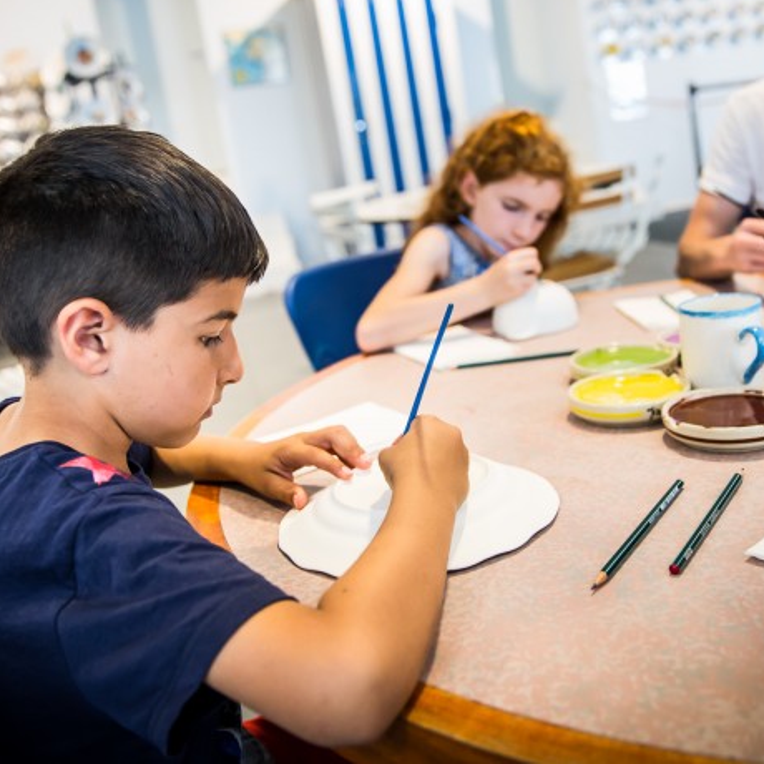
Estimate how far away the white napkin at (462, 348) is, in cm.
157.5
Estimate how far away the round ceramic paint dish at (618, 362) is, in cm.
133.6
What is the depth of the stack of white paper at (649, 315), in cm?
162.9
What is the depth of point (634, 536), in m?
0.815
